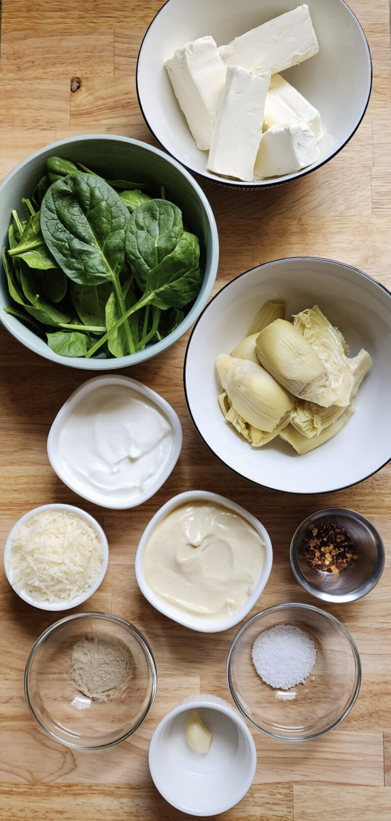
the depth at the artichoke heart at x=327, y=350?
49 centimeters.

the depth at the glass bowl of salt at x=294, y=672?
53 centimeters.

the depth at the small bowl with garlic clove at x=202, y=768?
52 centimeters.

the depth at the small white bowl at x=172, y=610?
51 centimeters.

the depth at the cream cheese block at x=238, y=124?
47 centimeters.

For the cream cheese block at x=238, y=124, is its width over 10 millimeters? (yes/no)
Yes.

